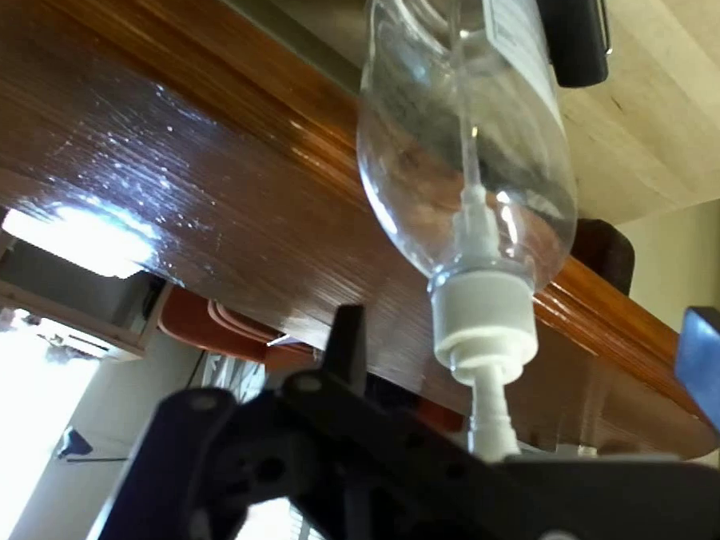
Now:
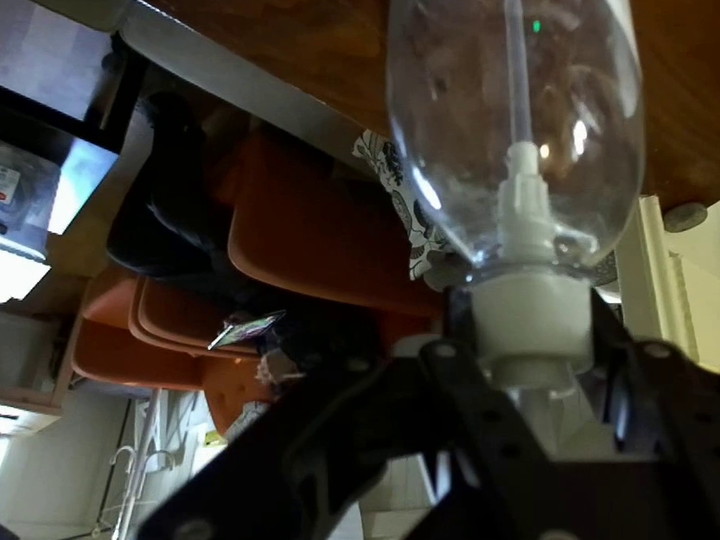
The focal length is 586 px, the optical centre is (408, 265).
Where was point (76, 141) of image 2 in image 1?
hidden
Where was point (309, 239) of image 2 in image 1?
hidden
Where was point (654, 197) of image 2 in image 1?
[589, 447]
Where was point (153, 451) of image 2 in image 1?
hidden
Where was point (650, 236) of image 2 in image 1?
hidden
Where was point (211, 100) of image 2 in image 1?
hidden
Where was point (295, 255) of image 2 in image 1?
hidden
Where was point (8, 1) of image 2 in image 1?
hidden
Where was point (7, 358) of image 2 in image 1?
[110, 293]
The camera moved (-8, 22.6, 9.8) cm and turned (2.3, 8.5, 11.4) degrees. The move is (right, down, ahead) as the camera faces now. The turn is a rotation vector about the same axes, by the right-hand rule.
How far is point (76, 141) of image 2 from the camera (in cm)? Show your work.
Same point in image 1: hidden, so can't triangulate
Depth ≈ 143.5 cm
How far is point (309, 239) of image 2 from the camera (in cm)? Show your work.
Same point in image 1: hidden, so can't triangulate
Depth ≈ 163.4 cm
